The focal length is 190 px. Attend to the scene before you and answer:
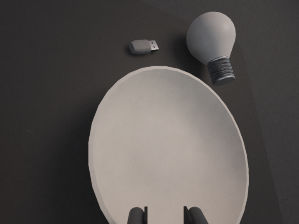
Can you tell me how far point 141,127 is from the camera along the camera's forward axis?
181 mm

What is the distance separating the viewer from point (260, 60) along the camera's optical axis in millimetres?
345

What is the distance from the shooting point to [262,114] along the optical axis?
0.294 meters

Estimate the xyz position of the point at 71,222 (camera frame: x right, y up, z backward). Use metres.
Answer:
(-0.054, -0.077, -0.135)

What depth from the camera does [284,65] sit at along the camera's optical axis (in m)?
0.388

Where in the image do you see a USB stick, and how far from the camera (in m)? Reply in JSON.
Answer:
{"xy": [143, 47], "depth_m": 0.206}

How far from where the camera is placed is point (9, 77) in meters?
0.145

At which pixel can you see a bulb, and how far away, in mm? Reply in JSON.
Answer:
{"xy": [213, 45], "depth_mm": 215}

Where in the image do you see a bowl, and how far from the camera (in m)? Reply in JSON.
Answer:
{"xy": [167, 150], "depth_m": 0.186}

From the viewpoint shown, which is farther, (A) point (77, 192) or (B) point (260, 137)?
(B) point (260, 137)

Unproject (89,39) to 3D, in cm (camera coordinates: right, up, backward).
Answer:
(-5.8, 7.1, -18.9)

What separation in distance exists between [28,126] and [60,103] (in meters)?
0.029

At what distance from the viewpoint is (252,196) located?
0.228 m

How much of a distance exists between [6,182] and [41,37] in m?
0.118

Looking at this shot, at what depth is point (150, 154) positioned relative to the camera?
0.177 meters

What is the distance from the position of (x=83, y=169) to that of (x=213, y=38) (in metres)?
0.185

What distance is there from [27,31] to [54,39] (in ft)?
0.066

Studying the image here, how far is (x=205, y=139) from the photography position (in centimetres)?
20.7

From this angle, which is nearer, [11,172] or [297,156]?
[11,172]

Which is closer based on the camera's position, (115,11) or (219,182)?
(219,182)
